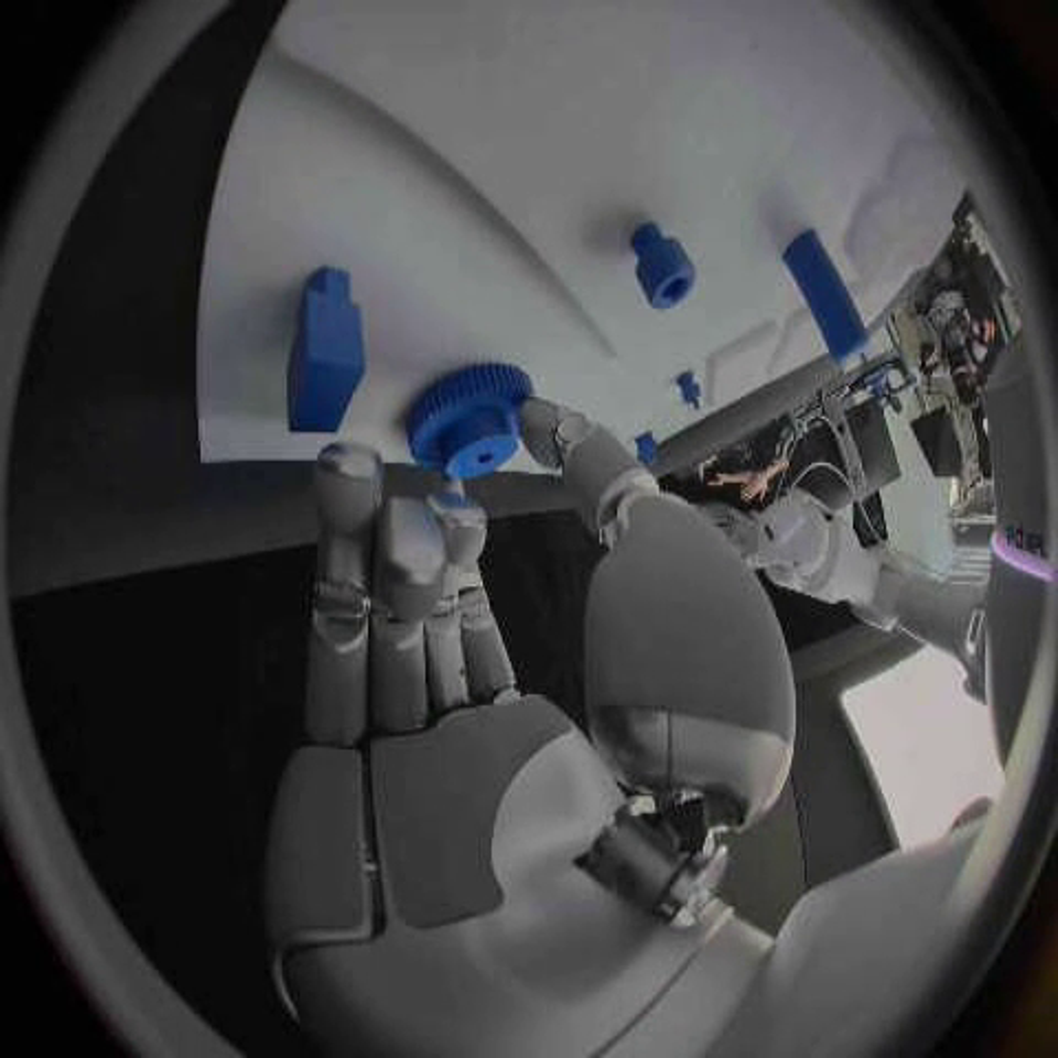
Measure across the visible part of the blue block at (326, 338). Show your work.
Actual size ~ 3.1 cm
Opposite edges: (326, 267), (326, 433)
Apparent size = 433 - 267 = 166 px
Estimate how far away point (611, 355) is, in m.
0.132
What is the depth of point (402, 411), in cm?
11.5
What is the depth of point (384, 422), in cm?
11.7
